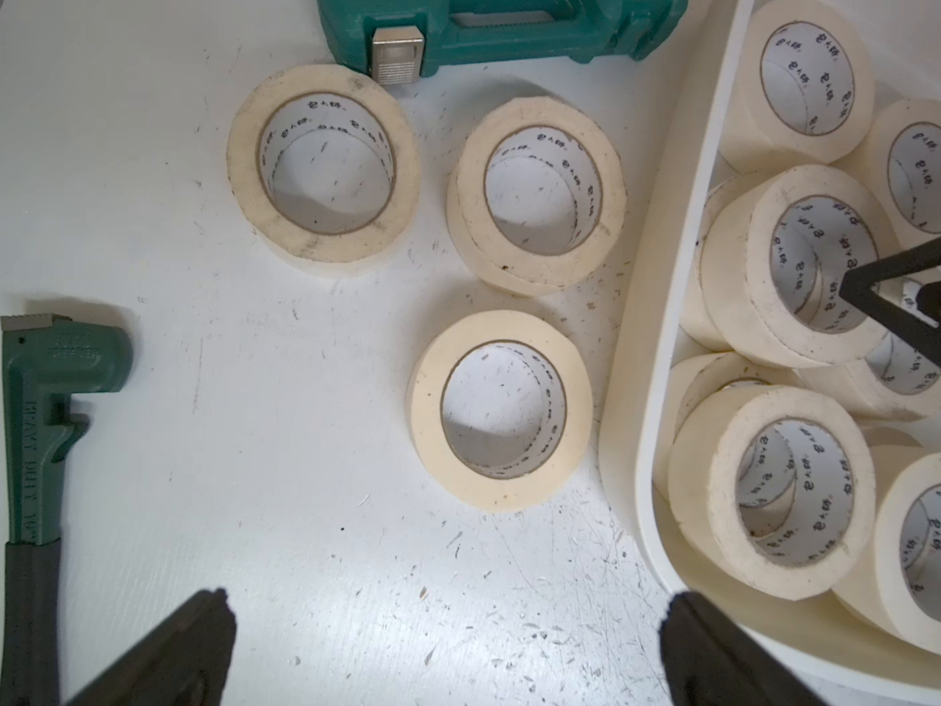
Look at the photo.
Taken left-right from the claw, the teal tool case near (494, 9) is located 32 millimeters to the right.
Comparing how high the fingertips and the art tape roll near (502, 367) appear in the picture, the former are lower.
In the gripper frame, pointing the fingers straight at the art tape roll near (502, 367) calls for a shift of 38 millimeters to the right and 59 millimeters down.
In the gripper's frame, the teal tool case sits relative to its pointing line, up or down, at 150 millimeters up.
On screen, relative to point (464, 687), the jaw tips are higher.
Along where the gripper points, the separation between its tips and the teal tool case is 321 millimeters.
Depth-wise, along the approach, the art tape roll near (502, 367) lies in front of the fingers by 216 millimeters.
